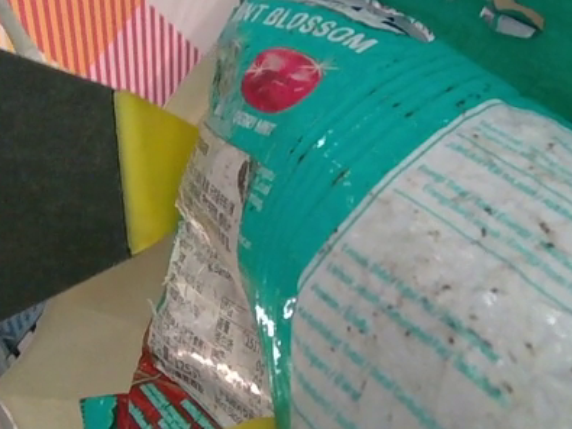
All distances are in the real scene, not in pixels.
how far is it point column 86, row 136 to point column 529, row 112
Roughly 3.4 inches.
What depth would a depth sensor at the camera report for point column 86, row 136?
Roughly 4.7 inches.
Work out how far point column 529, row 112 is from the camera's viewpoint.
Roughly 2.9 inches.
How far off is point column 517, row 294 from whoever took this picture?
Roughly 2.2 inches.
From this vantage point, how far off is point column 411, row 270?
Roughly 2.4 inches.
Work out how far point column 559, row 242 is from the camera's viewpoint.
Roughly 2.3 inches.
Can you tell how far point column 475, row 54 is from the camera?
Roughly 3.3 inches.
